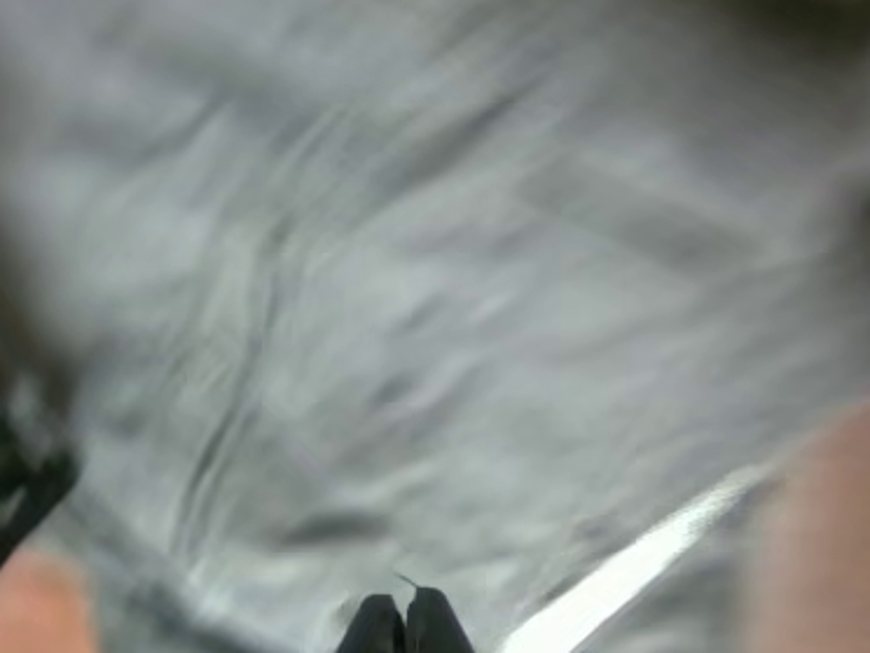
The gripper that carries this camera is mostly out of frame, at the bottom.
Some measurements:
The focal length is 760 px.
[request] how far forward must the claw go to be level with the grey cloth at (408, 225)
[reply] approx. 12 cm
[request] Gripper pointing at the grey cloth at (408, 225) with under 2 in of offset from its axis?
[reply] yes
